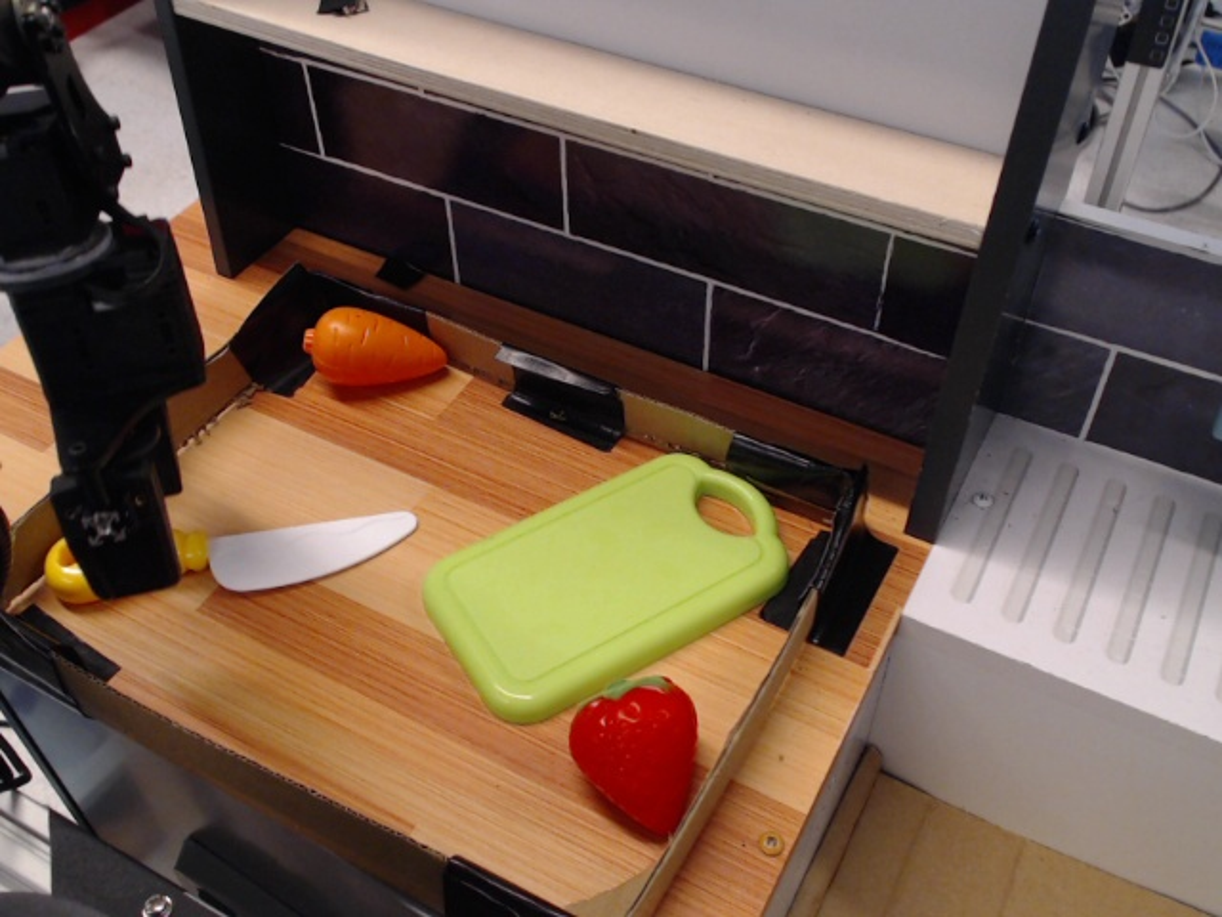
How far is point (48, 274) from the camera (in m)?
0.326
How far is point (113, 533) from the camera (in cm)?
34.2
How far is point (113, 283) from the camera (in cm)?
33.8
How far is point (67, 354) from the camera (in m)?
0.345
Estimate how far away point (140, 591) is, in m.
0.376
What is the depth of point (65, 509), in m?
0.343
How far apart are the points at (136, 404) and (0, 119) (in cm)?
8.8
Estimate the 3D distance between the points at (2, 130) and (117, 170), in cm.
3.5
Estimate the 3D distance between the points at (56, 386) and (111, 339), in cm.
2.3
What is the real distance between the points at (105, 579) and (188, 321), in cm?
8.6
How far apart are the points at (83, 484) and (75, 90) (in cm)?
11.0
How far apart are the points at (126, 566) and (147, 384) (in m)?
0.059
